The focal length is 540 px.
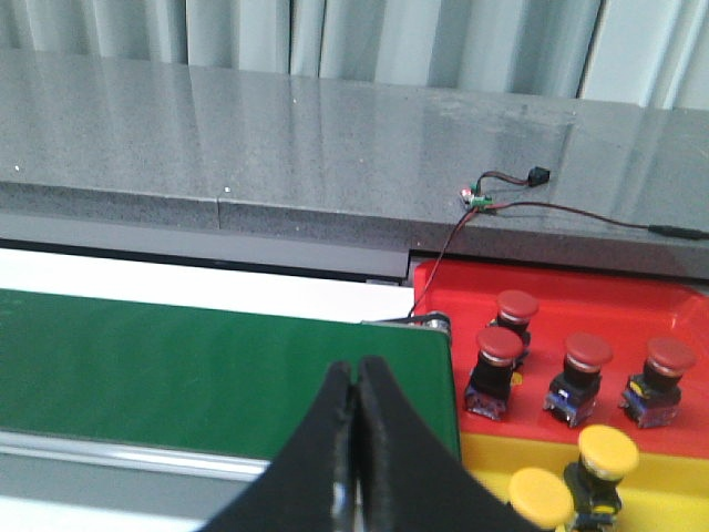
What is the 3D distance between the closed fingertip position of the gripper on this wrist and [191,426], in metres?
0.286

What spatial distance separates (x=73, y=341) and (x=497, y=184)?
1.623 feet

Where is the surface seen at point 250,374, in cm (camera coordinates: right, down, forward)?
(-8.1, 9.0, 41.1)

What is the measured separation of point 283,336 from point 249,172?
29.3 cm

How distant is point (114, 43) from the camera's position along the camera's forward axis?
1137 millimetres

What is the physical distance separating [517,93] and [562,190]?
48.8cm

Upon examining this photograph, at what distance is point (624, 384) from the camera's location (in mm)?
515

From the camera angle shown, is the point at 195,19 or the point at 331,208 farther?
the point at 195,19

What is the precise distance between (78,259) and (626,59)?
995mm

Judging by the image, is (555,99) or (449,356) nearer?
(449,356)

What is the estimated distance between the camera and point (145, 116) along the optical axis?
0.843 m

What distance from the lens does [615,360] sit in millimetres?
545

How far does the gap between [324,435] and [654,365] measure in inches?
17.30

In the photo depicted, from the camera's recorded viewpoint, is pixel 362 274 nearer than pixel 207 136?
Yes

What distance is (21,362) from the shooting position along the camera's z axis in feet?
1.346

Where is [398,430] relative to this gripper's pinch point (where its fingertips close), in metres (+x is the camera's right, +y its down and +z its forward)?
(0.005, -0.005, -0.034)

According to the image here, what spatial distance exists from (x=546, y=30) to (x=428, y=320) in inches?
32.96

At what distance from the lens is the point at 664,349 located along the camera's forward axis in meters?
0.444

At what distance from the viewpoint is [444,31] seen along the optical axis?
3.546 feet

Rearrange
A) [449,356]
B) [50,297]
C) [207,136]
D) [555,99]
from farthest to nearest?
[555,99], [207,136], [50,297], [449,356]

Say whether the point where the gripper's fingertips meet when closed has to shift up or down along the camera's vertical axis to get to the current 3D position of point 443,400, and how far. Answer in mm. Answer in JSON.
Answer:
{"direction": "down", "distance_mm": 75}

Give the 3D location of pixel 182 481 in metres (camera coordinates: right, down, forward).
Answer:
(-0.117, 0.150, 0.363)

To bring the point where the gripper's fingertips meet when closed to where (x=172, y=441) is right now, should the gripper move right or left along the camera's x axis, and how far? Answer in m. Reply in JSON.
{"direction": "left", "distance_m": 0.121}

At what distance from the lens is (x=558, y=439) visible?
41.8cm

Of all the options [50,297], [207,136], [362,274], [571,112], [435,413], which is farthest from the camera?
[571,112]

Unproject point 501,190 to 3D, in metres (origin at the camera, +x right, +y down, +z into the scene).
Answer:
(0.175, -0.079, 0.666)

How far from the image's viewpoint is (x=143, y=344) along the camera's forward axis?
17.09 inches
